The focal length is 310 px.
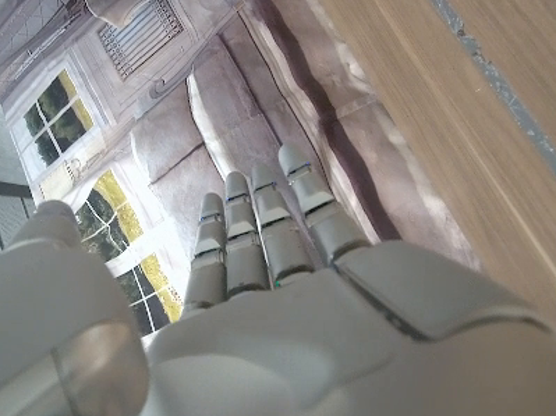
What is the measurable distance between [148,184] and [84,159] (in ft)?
0.861

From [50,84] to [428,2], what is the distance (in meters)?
0.842

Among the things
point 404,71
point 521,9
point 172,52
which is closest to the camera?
point 521,9

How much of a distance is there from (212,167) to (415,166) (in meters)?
0.352

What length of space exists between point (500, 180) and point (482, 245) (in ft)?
0.497

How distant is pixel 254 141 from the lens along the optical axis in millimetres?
584

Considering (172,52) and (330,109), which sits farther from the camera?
(172,52)

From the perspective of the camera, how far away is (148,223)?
0.616 m

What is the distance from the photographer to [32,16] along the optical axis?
769 millimetres

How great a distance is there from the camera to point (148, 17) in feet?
2.342

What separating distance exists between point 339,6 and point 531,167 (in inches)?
14.97

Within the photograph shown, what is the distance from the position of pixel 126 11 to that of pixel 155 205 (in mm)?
460

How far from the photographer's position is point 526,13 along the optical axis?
26.8 centimetres

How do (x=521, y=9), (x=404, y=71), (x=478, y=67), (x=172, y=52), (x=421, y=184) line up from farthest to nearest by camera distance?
(x=172, y=52) → (x=421, y=184) → (x=404, y=71) → (x=478, y=67) → (x=521, y=9)

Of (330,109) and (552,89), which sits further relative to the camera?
(330,109)

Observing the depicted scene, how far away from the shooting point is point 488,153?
1.296 feet

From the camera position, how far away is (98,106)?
0.718 metres

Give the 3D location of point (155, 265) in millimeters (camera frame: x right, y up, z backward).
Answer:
(-262, -112, -624)

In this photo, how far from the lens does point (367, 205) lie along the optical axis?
59.7 centimetres

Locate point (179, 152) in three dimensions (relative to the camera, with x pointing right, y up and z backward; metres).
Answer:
(-0.196, 0.101, -0.591)

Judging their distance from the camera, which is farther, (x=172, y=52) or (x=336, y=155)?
(x=172, y=52)

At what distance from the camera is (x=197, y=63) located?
0.631 metres

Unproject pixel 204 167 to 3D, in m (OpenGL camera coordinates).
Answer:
(-0.144, 0.071, -0.587)
